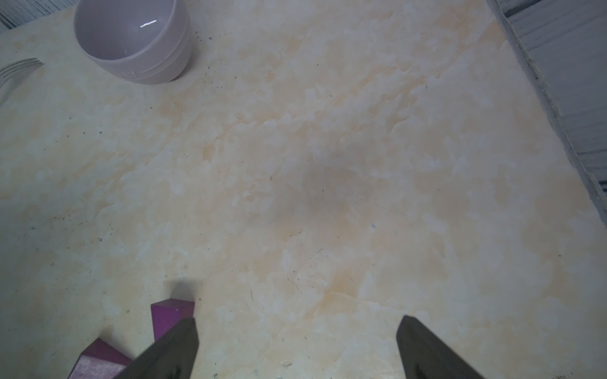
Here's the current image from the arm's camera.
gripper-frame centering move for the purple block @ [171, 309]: Left: 120 millimetres, then down: 85 millimetres
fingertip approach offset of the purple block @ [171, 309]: 71 millimetres
